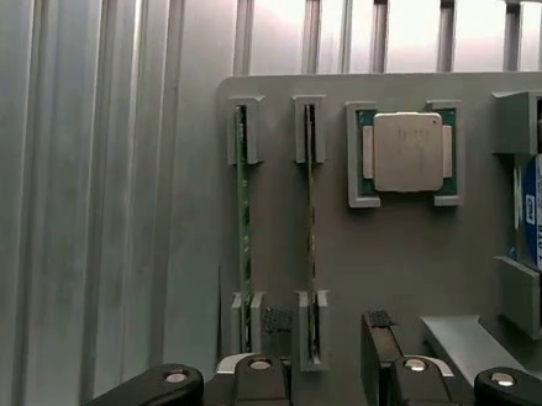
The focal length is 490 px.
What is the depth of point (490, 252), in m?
0.280
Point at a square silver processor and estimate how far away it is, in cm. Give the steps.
Pixel: (408, 137)
Opposite edges: (408, 112), (408, 191)
Size in pixels = 191 - 112 = 79 px
Actual size ~ 4.3 cm
Depth = focal length * actual size / size in pixels = 490 * 4.3 / 79 = 26.7 cm
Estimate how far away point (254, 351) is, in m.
0.257
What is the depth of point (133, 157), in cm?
28.6
